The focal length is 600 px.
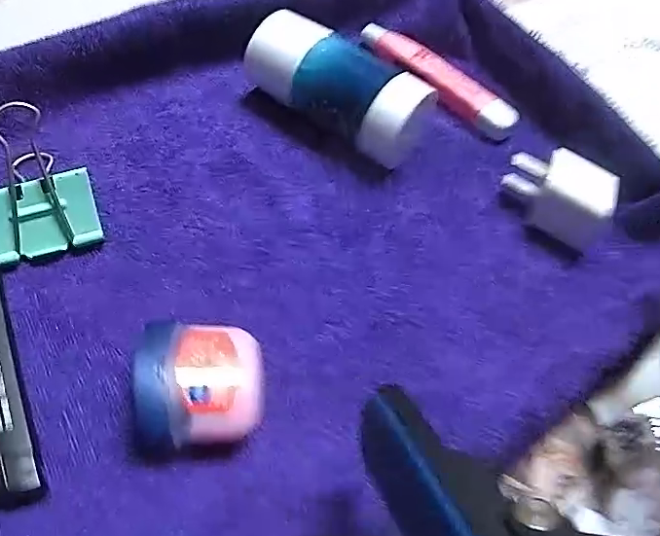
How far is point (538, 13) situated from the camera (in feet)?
1.163

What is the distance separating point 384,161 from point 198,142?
2.95 inches

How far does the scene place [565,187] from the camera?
0.220 metres

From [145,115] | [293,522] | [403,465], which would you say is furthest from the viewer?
[145,115]

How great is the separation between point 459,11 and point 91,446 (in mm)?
266

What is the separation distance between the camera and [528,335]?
0.208m

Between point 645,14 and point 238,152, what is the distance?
37.7 centimetres

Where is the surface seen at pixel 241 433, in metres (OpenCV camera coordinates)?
(-0.023, 0.046, 0.160)

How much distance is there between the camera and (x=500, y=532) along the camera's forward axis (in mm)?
77

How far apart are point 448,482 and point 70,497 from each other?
113mm

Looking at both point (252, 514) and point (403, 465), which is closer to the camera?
point (403, 465)

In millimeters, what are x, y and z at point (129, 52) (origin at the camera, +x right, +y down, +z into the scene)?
(-82, -93, 233)

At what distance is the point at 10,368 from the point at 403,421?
0.118 m

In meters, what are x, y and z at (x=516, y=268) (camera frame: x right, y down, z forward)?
(0.073, 0.001, 0.225)

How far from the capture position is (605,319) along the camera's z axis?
7.11 inches

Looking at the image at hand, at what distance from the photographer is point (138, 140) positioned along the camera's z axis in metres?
0.228

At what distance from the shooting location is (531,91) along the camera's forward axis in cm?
27.6

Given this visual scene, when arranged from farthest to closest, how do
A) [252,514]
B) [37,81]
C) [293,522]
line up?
[37,81]
[252,514]
[293,522]

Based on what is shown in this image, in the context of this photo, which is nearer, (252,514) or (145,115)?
(252,514)

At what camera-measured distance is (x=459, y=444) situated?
14.6 cm

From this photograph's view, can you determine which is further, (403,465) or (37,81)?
(37,81)

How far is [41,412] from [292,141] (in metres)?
0.144

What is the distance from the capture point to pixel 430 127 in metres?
0.261
